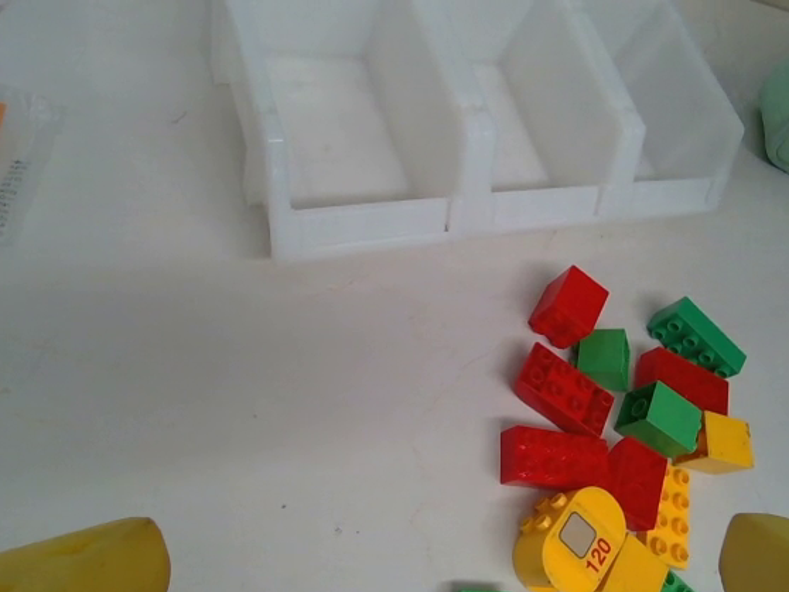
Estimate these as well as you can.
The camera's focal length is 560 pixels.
Q: Robot self-check: advance 0.11 m in gripper direction; still short of the square green brick located at x=656, y=417? Reply YES or NO.
A: YES.
Q: From the camera, how far is the red plastic brick located at x=566, y=314 in meters?
A: 0.350 m.
Q: Tell me if the square green brick located at x=656, y=417 is further right than the fingers. Reply YES or NO.
A: YES.
Q: which way to nudge the arm for the red plastic brick located at x=566, y=314, left or right
A: Right.
